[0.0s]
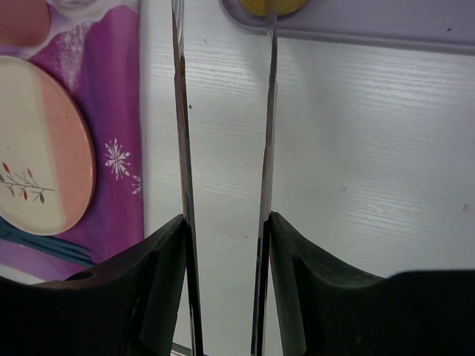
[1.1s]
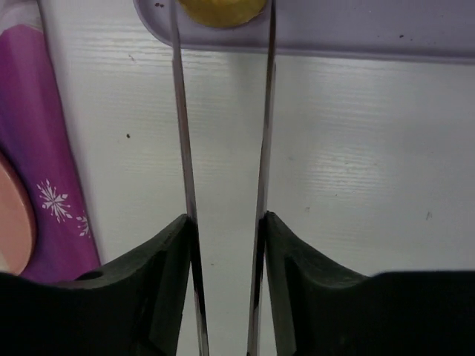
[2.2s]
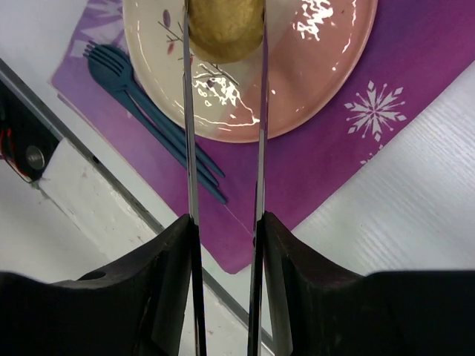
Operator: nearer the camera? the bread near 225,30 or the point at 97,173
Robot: The bread near 225,30.
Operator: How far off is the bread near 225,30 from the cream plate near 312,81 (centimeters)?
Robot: ~7.4 centimeters.
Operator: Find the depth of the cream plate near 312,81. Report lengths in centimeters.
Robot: ~22.3 centimeters.
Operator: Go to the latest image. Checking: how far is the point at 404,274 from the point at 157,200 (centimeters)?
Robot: ~30.3 centimeters.
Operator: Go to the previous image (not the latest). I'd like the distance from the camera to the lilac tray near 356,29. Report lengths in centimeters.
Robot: ~18.1 centimeters.
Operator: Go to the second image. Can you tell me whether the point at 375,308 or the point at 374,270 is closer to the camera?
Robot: The point at 375,308.
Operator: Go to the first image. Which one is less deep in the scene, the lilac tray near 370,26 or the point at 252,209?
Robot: The lilac tray near 370,26.
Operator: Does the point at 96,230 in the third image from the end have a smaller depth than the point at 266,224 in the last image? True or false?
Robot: False.
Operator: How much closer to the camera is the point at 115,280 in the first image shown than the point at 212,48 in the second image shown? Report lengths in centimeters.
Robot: 13.2 centimeters.
